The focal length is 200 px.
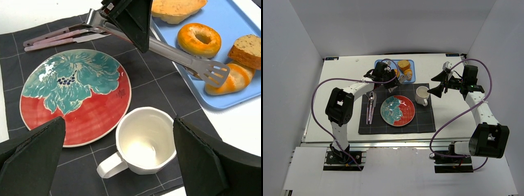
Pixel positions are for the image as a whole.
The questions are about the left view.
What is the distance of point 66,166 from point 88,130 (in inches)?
2.84

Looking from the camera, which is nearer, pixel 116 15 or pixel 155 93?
pixel 116 15

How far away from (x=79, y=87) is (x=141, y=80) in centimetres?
13.2

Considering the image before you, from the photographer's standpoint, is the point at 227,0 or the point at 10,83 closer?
the point at 10,83

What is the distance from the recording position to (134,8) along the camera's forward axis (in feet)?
0.955

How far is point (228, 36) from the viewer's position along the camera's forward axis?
1.585 ft

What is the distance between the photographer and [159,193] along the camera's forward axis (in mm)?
324

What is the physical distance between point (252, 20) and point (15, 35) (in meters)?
0.605

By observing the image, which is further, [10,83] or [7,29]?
[7,29]

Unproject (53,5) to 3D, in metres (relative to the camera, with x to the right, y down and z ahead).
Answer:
(-0.214, -0.256, 0.552)

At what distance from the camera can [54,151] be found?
124 millimetres

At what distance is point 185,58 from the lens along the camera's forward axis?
34.9 cm

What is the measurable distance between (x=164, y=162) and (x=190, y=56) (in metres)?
0.196

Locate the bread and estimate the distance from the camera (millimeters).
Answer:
(234, 78), 393 millimeters

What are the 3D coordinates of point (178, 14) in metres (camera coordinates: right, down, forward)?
(0.114, -0.197, 0.471)

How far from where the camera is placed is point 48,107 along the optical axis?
39.4 cm

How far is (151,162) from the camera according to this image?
1.094 feet

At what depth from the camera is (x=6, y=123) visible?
390 mm
